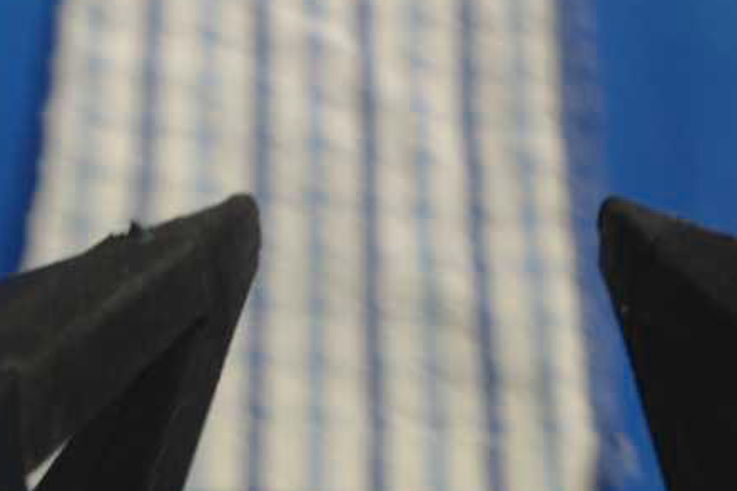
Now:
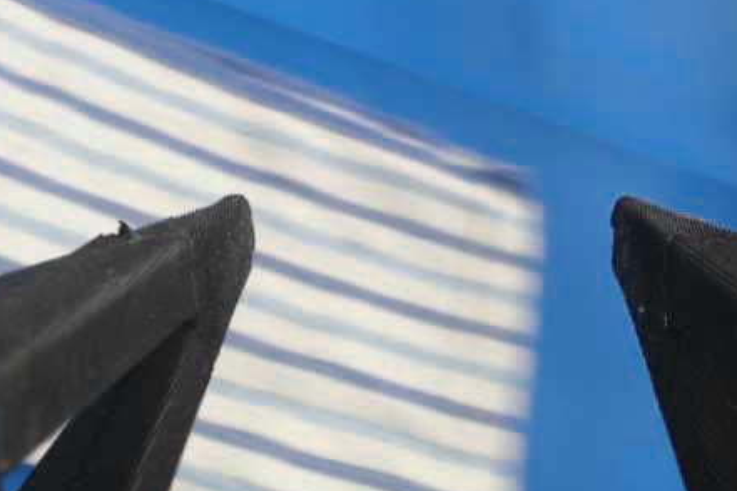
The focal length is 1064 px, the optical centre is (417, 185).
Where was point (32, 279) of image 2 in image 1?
on the gripper
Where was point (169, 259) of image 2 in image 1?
on the gripper
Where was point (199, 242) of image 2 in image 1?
on the gripper
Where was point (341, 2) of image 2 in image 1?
out of view
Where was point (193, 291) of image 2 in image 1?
on the gripper
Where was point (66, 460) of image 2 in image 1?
on the gripper
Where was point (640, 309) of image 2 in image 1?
on the gripper
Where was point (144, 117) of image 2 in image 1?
out of view
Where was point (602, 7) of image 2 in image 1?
out of view
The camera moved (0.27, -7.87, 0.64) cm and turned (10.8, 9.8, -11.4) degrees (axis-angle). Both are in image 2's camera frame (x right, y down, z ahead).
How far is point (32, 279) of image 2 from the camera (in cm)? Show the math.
In image 1: it moves with the camera, so can't triangulate
Estimated depth ~ 11.7 cm
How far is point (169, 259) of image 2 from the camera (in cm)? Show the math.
In image 1: it moves with the camera, so can't triangulate
Estimated depth ~ 12.9 cm
